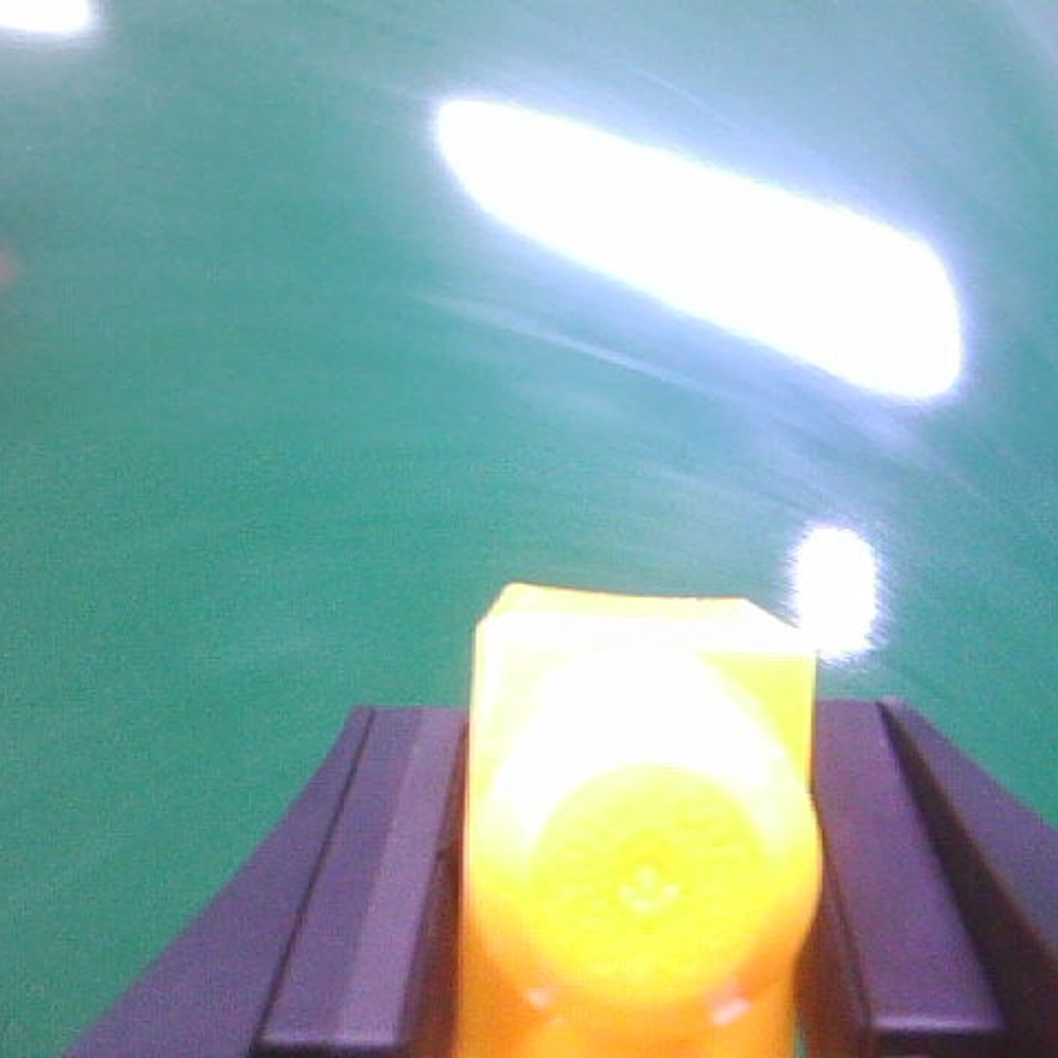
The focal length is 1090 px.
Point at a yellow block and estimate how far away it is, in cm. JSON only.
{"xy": [642, 849], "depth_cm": 8.4}
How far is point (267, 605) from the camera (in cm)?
31.0
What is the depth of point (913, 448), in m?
0.339
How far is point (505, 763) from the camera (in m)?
0.090
